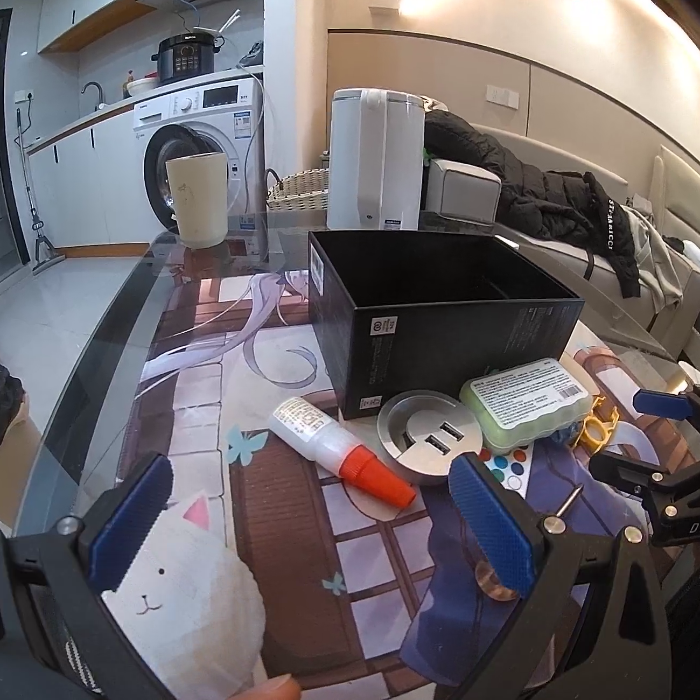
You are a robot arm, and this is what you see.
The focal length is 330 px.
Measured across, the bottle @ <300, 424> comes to 2 cm.
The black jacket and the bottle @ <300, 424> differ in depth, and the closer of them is the bottle.
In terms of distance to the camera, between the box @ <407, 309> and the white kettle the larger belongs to the white kettle.
